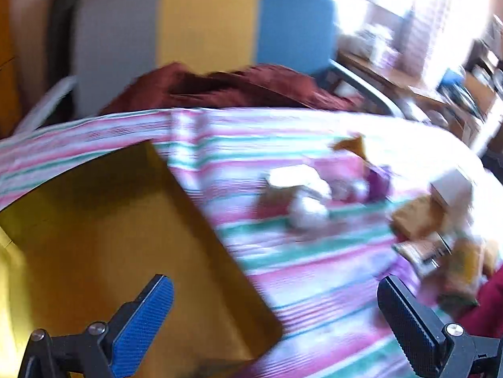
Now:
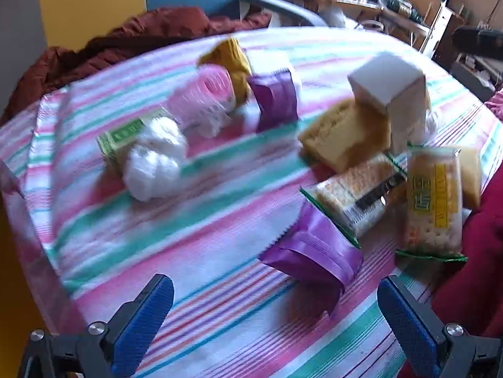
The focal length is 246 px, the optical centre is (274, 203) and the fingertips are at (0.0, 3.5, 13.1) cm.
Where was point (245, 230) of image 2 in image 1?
[359, 262]
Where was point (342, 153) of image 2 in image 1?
[416, 228]
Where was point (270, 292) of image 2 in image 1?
[371, 301]
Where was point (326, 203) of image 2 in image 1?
[405, 256]
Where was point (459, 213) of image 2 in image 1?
[478, 276]
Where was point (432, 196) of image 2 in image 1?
[465, 264]
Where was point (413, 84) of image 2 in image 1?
[467, 195]
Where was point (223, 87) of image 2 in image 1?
[358, 169]
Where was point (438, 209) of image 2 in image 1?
[467, 272]
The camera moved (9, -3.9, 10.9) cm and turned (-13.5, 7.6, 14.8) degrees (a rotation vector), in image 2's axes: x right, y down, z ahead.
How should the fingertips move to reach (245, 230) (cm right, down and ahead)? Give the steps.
In image 1: (359, 262)
Lens distortion: too large to triangulate
Depth ≈ 18.0 cm
Right of the camera = (x - centre x) × depth / focal length = (245 - 274) × 18.0 / 246 = -2.1 cm
Down from the camera = (y - centre y) × depth / focal length = (230 - 203) × 18.0 / 246 = 2.0 cm
From the fingertips = (right, down, depth) - fingertips = (-2.1, 2.0, 18.0) - (0.0, 3.5, 13.1) = (-2.1, -1.5, 4.9) cm
Is that point where the fingertips would close? no
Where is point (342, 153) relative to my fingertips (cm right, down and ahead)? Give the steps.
In image 1: (416, 228)
Lens distortion: too large to triangulate
Depth ≈ 20.0 cm
Right of the camera ≈ 5.7 cm
Down from the camera ≈ -4.3 cm
From the fingertips = (right, down, depth) - fingertips = (5.7, -4.3, 20.0) - (0.0, 3.5, 13.1) = (5.7, -7.8, 6.9) cm
Is that point where the fingertips would close? no
